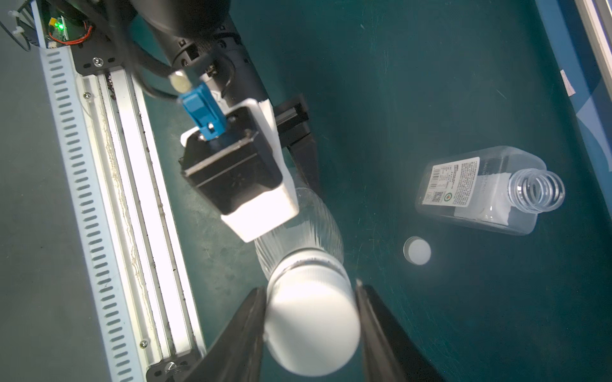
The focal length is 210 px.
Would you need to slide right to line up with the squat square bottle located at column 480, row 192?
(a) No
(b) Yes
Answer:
b
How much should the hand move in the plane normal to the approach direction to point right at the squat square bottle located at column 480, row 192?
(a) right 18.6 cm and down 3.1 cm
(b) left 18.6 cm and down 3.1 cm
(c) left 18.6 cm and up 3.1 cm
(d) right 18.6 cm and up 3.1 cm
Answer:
a
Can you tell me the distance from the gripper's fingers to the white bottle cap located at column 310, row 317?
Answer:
1.0 cm
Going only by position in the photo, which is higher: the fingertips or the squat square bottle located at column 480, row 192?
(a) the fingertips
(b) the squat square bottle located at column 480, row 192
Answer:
b
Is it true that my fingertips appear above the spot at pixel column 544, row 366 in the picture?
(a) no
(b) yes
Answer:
b
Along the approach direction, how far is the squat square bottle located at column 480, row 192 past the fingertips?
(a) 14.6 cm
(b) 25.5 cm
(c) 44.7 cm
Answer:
a
